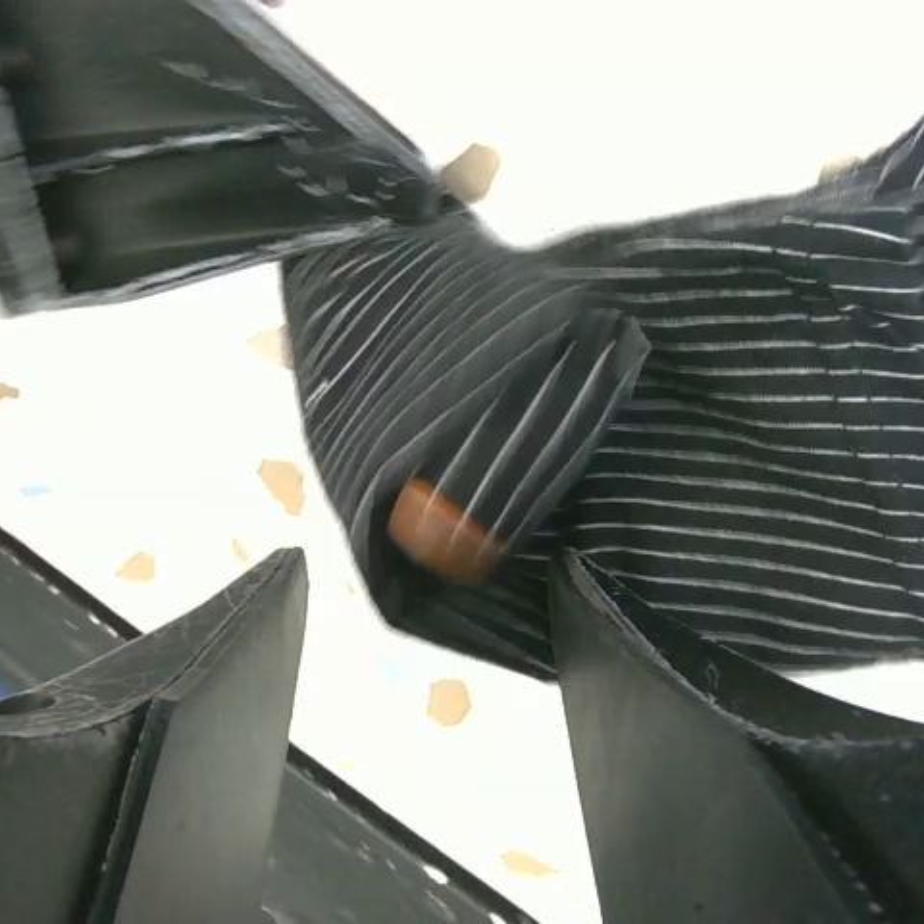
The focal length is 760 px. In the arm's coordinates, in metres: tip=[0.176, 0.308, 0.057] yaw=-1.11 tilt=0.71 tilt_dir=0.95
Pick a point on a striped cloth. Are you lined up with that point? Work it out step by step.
Striped cloth: pixel (765, 403)
Where the gripper would land if lowered straight down: (495, 500)
Offset right in the picture: about 0.059 m
Offset up in the picture: about 0.032 m
Picture right, in the arm's axes = (cos(yaw), sin(yaw)) = (cos(-1.11), sin(-1.11)) = (0.445, -0.896)
Picture up, in the arm's axes = (-sin(yaw), cos(yaw)) = (0.896, 0.445)
Move = offset right * picture right + offset up * picture up = 0.059 * (0.445, -0.896) + 0.032 * (0.896, 0.445) = (0.055, -0.039) m
Target = tip + move = (0.176, 0.308) + (0.055, -0.039) = (0.231, 0.269) m
Distance to move = sqrt(0.055^2 + (-0.039)^2) = 0.067 m
Lined up (within 0.02 m)? 0.067 >= 0.02, so no
